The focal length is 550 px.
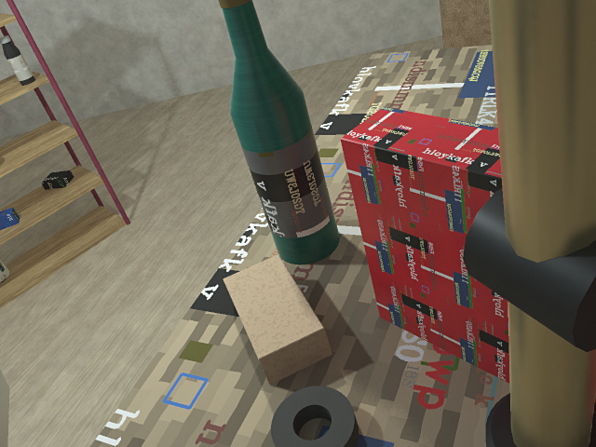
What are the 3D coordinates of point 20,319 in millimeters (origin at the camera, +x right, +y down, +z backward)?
(-862, 300, -1721)

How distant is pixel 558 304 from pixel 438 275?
7.26 inches

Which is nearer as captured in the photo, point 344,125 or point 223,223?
point 344,125

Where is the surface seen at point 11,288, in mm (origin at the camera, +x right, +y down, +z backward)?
(-959, 217, -1852)

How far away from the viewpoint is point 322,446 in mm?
425

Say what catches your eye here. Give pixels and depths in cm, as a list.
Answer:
- bottle (278, 143): 53.8 cm

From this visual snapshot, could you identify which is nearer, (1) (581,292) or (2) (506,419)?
(1) (581,292)

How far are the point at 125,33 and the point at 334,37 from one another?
103.6 centimetres

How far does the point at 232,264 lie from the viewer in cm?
66.3

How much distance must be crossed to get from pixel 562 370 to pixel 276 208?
13.68 inches

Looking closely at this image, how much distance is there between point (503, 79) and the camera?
21.5 cm

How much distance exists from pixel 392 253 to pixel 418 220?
0.189 ft

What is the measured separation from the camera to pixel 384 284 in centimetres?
49.9

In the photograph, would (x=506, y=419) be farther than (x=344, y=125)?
No

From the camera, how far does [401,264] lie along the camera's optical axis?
1.514 ft

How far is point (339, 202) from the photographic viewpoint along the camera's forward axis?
711 mm

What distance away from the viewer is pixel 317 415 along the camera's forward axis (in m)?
0.466

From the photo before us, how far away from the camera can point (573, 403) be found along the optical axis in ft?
1.035
